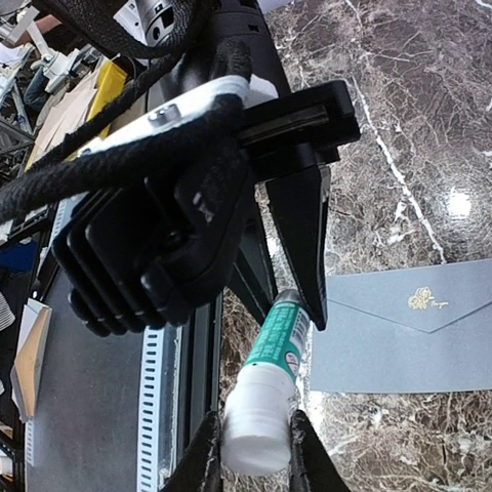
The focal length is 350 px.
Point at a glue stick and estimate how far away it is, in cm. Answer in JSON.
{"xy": [257, 427], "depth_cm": 8.3}
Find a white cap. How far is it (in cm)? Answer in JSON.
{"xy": [255, 448], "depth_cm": 8.1}
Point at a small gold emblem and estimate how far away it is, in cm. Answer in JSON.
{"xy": [421, 299], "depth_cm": 27.6}
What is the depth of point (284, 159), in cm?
12.5
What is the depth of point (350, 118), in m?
0.123
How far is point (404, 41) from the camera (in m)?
0.372
